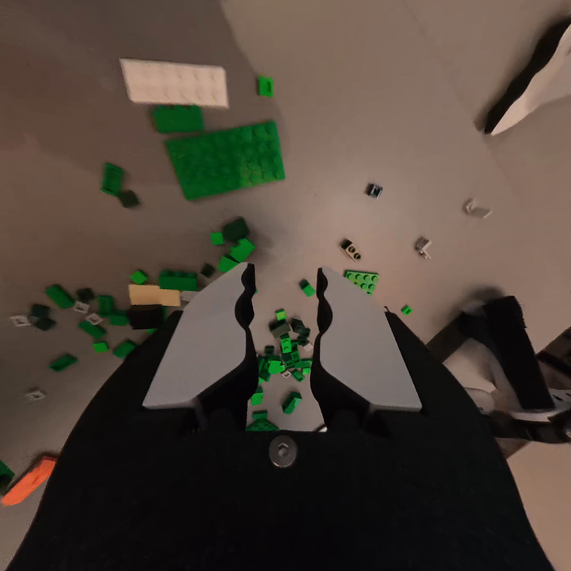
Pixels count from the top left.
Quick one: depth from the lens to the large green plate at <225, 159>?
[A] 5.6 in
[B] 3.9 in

A

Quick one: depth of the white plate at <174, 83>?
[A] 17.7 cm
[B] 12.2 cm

B

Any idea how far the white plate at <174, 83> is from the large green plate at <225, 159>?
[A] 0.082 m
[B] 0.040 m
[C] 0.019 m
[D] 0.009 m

B

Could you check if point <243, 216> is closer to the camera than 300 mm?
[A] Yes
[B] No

A

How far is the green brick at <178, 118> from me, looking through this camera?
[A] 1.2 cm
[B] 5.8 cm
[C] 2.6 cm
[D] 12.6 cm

D

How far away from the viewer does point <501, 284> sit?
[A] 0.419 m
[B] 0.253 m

B

